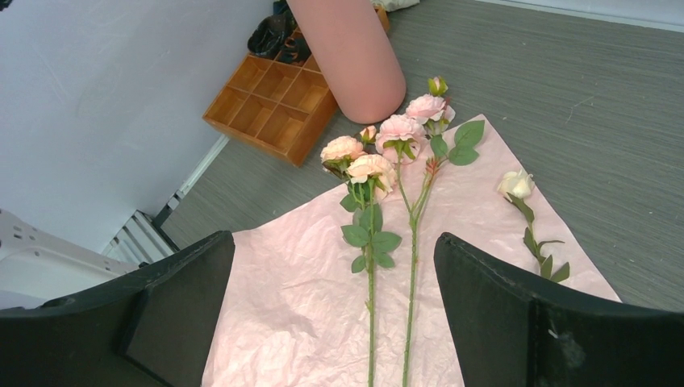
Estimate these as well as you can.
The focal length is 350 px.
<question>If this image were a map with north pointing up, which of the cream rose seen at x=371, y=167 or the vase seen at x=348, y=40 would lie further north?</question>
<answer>the vase</answer>
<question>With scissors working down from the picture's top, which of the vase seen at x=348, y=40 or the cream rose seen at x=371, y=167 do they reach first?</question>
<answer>the vase</answer>
